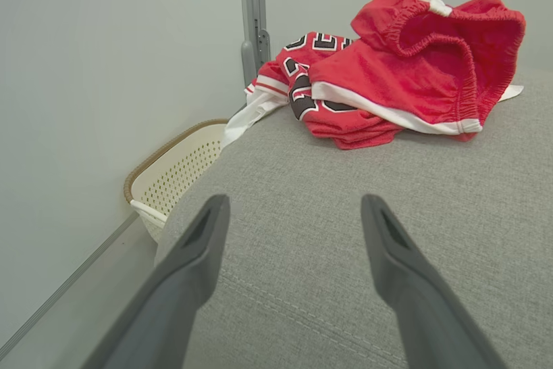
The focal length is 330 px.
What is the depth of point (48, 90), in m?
0.433
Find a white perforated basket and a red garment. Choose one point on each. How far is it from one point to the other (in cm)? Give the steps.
White perforated basket: pixel (160, 179), depth ≈ 65.6 cm
Red garment: pixel (424, 71), depth ≈ 31.5 cm
Offset in the image plane ≈ 39.3 cm
Depth offset = 65.6 − 31.5 = 34.1 cm
Distance = √(offset in the image plane² + depth offset²) = √(39.3² + 34.1²) = 52.0 cm
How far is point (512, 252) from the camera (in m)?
0.232
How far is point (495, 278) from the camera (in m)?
0.222
